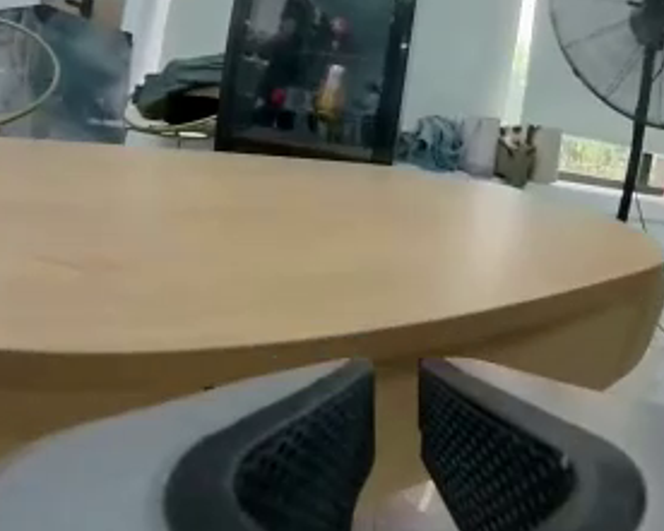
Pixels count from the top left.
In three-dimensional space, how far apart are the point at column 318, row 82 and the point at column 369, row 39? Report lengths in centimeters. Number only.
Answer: 13.5
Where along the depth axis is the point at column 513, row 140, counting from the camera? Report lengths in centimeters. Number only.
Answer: 136.0
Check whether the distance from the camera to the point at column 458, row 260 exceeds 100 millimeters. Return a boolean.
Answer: True
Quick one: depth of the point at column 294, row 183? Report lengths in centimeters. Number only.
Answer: 39.0
